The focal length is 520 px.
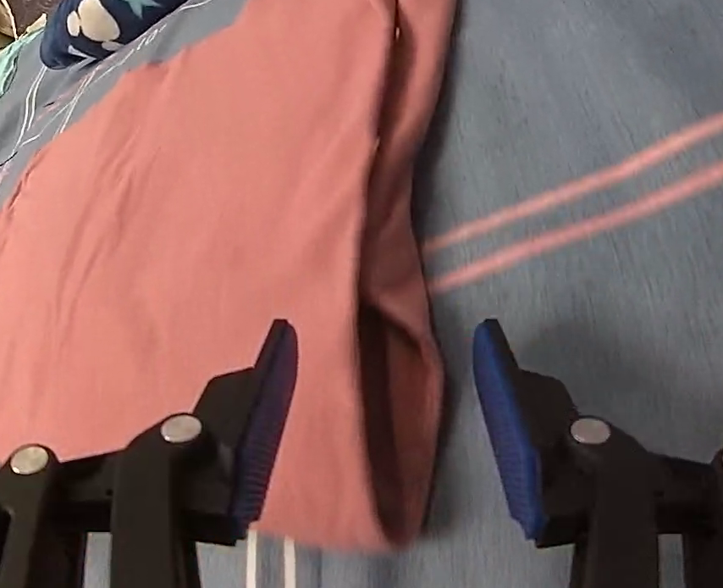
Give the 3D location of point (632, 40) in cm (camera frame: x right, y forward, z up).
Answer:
(9.0, 14.0, 8.0)

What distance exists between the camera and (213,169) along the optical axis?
0.770 feet

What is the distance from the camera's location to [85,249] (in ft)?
0.878

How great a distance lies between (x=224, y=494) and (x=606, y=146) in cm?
13.7

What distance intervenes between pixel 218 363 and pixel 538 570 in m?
0.124

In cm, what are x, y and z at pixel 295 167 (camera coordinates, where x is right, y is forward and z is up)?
(-2.7, 20.2, 5.0)

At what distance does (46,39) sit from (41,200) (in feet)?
1.029

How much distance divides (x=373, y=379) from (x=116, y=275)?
0.526 feet

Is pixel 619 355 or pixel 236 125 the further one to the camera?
pixel 236 125

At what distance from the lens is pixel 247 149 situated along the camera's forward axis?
22.7 cm

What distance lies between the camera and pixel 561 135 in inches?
5.90

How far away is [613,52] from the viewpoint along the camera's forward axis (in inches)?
5.65

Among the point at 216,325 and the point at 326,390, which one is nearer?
the point at 326,390

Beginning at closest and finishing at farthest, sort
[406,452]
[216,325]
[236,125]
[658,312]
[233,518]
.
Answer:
[233,518] < [658,312] < [406,452] < [216,325] < [236,125]

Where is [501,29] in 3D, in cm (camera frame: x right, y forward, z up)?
(5.3, 17.4, 9.9)

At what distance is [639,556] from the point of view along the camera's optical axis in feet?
0.178

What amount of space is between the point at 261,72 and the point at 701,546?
10.31 inches

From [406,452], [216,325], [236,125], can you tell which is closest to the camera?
[406,452]

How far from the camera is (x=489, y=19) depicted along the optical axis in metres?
0.179

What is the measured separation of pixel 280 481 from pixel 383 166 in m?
0.105

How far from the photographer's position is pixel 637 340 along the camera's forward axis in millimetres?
122

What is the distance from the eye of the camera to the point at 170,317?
20.9cm

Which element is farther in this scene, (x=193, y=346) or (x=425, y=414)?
(x=193, y=346)
